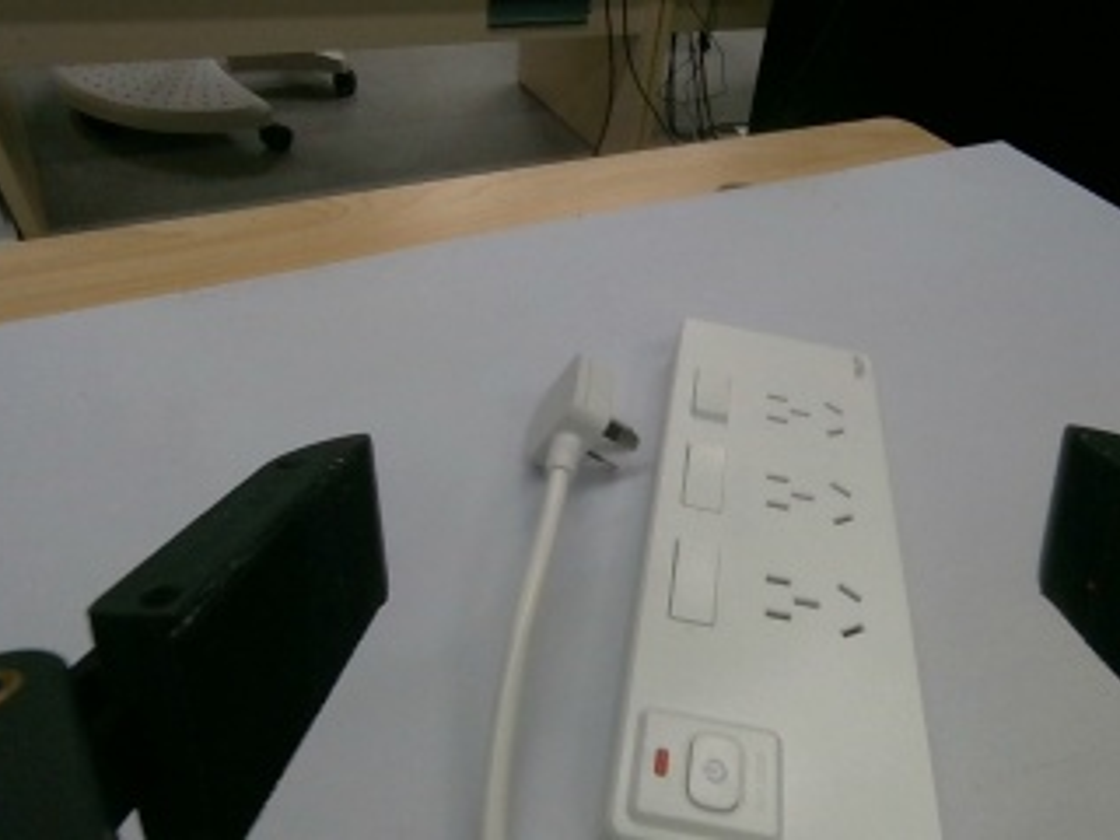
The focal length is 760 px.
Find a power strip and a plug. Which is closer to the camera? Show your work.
Power strip: at (771, 726), depth ≈ 20.6 cm
Plug: at (579, 432), depth ≈ 27.0 cm
Compare the depths: 20.6 < 27.0
Closer: power strip
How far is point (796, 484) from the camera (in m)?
0.272
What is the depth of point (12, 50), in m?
1.084
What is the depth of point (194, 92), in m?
1.571
